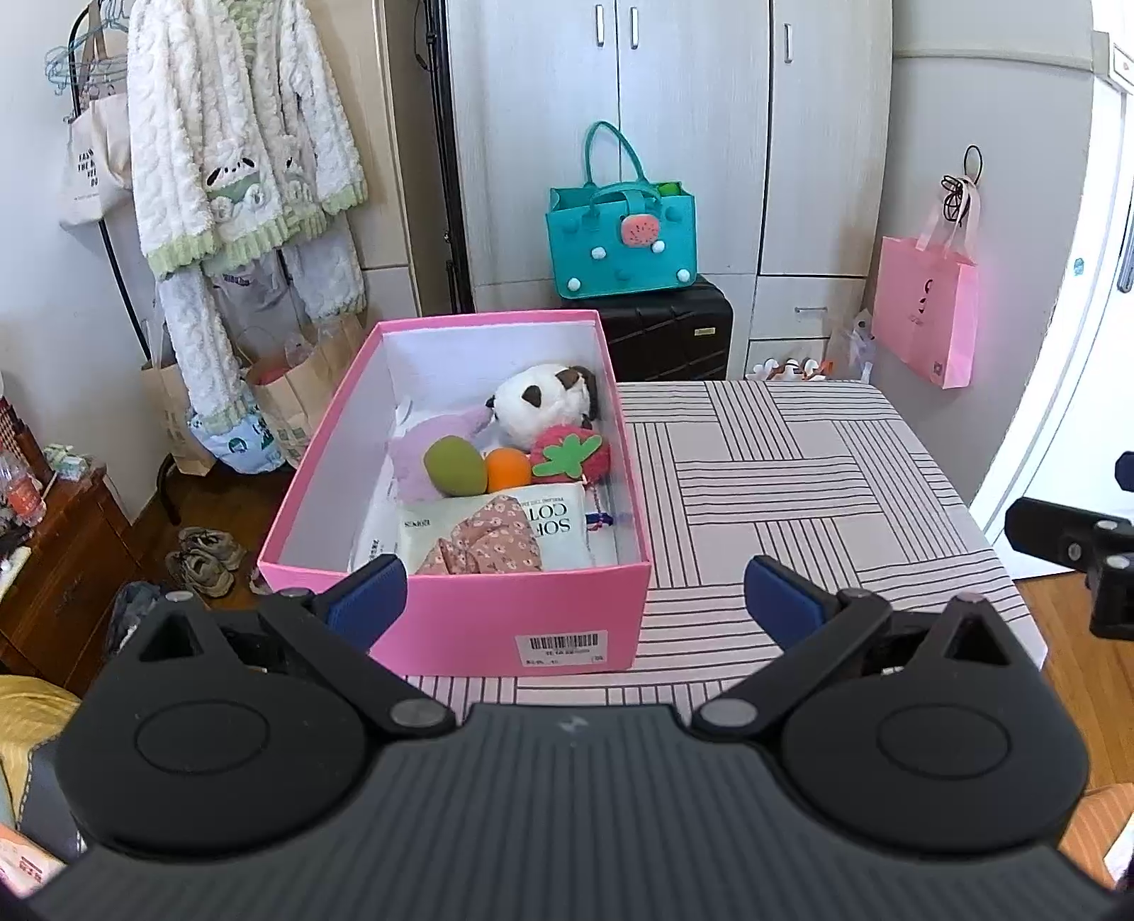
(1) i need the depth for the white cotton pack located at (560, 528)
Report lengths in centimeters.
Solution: 35.1 cm
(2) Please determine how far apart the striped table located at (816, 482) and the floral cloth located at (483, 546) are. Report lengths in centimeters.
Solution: 30.0 cm
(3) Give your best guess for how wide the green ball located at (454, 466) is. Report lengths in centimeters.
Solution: 4.2 cm
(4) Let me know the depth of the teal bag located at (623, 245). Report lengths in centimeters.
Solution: 98.2 cm
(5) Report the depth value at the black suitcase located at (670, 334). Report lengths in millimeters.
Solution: 1053 mm
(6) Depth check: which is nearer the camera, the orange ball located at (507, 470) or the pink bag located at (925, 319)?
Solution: The orange ball
